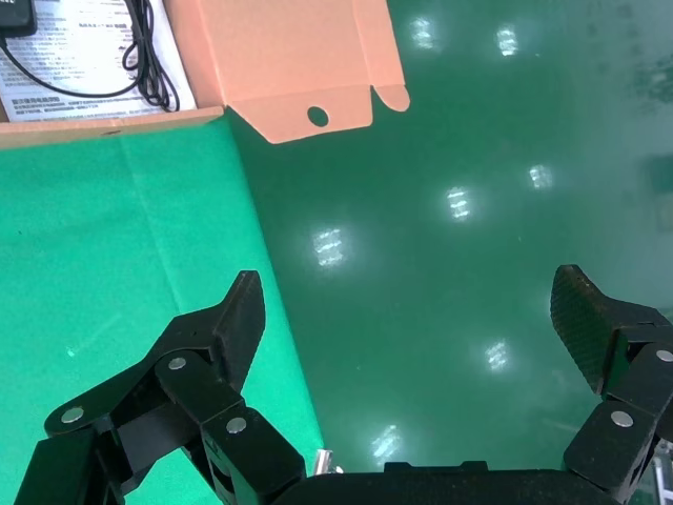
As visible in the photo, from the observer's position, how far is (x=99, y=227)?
0.40m

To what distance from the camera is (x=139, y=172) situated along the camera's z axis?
420mm

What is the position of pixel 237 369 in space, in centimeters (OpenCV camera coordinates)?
(-2.6, 3.1, 12.2)

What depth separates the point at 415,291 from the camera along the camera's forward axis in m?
0.64

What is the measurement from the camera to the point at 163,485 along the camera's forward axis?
0.41 metres

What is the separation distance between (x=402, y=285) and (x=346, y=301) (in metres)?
0.10

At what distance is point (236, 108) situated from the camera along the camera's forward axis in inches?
17.67

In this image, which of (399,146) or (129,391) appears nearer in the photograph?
(129,391)

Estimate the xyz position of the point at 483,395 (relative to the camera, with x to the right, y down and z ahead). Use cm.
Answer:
(23.8, 23.2, 72.2)

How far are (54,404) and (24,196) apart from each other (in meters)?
0.16

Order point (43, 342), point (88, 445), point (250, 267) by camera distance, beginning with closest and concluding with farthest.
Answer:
point (88, 445)
point (43, 342)
point (250, 267)

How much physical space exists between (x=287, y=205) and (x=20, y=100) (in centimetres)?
24.2

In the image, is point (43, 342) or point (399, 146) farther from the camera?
point (399, 146)

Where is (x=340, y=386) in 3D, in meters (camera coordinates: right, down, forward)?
(0.005, 0.159, 0.544)

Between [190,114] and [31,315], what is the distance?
205mm

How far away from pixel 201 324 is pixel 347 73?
464mm

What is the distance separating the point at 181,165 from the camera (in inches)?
17.42

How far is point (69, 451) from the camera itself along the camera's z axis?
8.1cm

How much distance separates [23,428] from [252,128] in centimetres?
32.2

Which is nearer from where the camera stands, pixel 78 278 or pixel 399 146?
pixel 78 278

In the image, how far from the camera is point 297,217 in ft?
1.70

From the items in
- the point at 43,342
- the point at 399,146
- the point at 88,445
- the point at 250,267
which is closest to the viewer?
the point at 88,445

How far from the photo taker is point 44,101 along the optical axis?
377mm
